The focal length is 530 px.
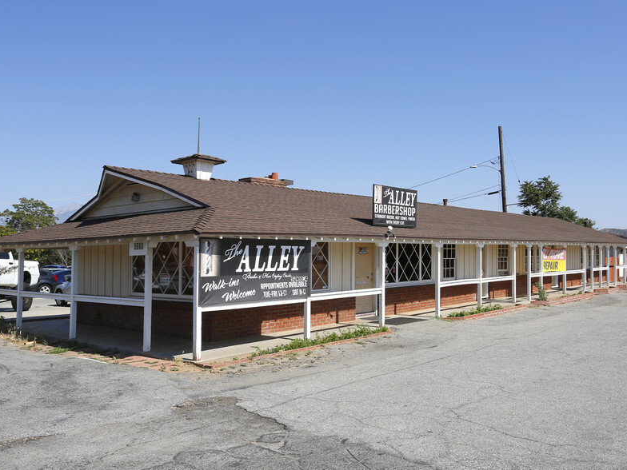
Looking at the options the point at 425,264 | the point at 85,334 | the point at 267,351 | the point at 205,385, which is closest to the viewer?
the point at 205,385

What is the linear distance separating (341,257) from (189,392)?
744cm

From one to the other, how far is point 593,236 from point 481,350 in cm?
2077

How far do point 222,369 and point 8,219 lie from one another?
64234 mm

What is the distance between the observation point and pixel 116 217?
14.3 metres

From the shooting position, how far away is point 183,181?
14.0m

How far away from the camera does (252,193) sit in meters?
14.7

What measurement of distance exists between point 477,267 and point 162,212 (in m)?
12.0

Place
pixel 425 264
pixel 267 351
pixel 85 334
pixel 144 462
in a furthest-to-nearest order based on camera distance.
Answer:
pixel 425 264 → pixel 85 334 → pixel 267 351 → pixel 144 462

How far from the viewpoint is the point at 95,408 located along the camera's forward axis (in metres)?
6.91

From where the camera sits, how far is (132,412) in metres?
6.68

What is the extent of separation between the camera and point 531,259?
22.8m

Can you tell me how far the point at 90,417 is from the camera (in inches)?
255

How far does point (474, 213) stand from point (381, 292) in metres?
13.5

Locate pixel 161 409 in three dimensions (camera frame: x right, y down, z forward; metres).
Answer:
(-1.95, 2.25, 6.82)

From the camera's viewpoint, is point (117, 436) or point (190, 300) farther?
point (190, 300)

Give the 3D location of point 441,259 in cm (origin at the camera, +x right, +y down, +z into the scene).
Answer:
(442, 85, 1830)

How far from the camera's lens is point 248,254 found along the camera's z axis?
10.4 meters

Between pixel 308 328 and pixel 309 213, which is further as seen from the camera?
pixel 309 213

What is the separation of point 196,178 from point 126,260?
10.4 ft

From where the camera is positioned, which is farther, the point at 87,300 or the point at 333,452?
the point at 87,300

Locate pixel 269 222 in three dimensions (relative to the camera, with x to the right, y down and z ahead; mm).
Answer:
(-950, -270, 11556)

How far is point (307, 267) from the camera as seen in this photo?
38.0 feet
